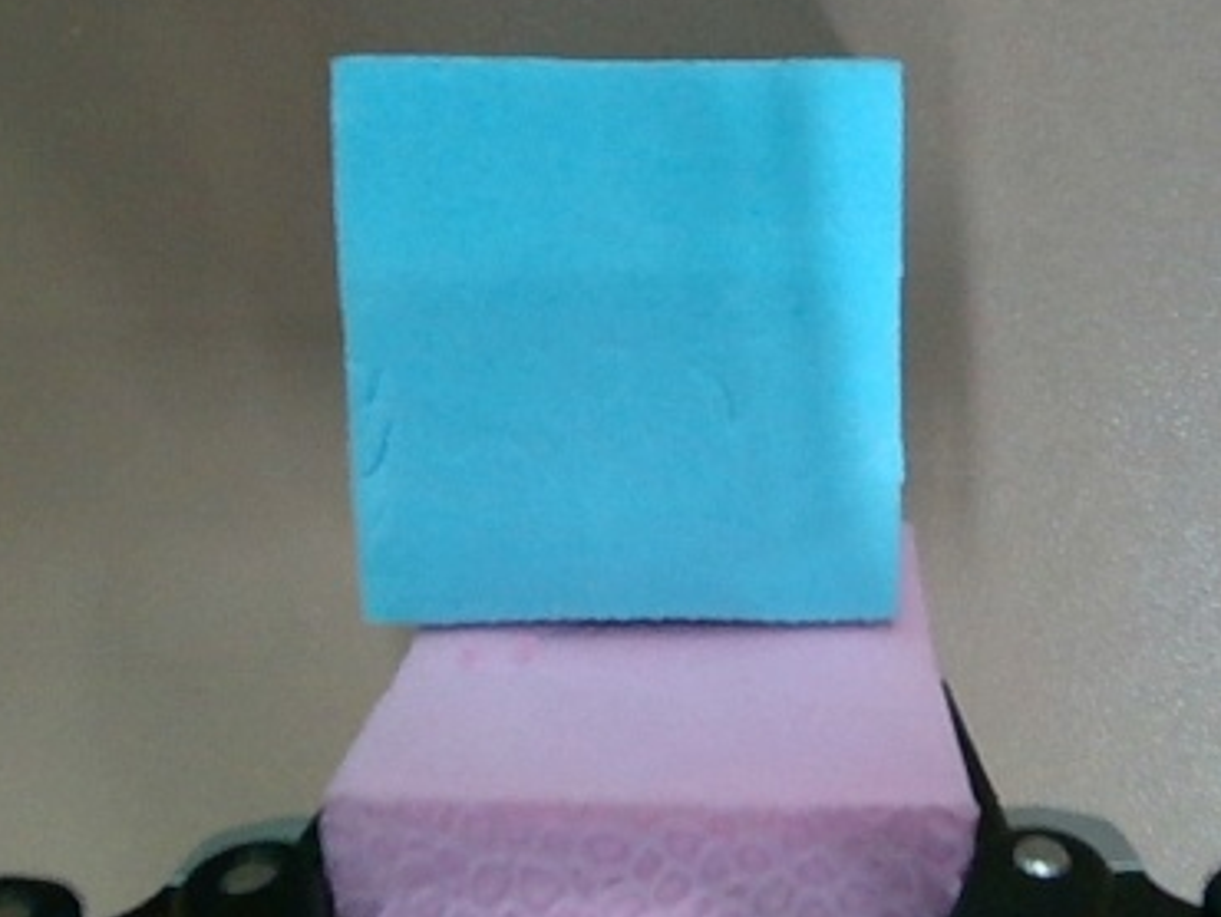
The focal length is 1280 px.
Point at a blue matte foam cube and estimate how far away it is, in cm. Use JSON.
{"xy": [618, 272], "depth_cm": 13.3}
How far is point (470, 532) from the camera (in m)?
0.137
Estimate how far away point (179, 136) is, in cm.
20.0
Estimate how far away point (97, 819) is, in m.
0.219
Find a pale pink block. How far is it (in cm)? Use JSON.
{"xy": [612, 839], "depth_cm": 11.1}
